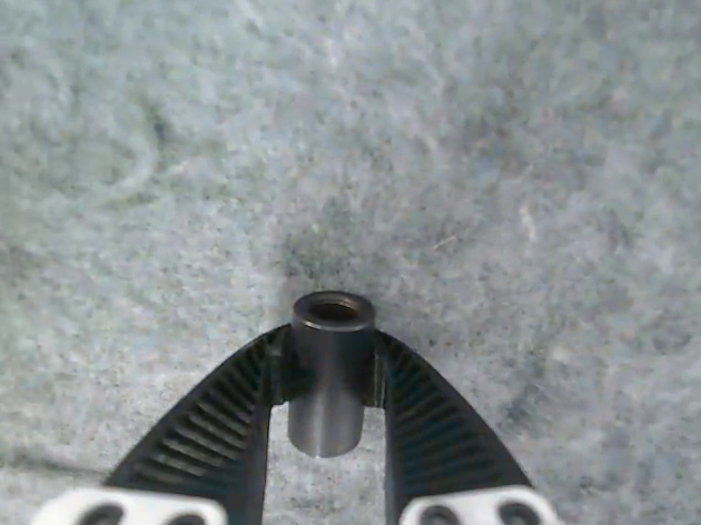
Question: Estimate the distance between the camera and the surface at x=522, y=191. Measure in millimetres. Spell it out.
Answer: One hundred eight millimetres.

Question: What is the depth value of the surface at x=126, y=92 (millimetres)? Spell it out.
Answer: One hundred five millimetres.

Question: Estimate, in the real 3D scene, the distance from the surface at x=522, y=191 to the surface at x=356, y=103. Measure in millimetres. Spell it out.
Answer: Forty millimetres.

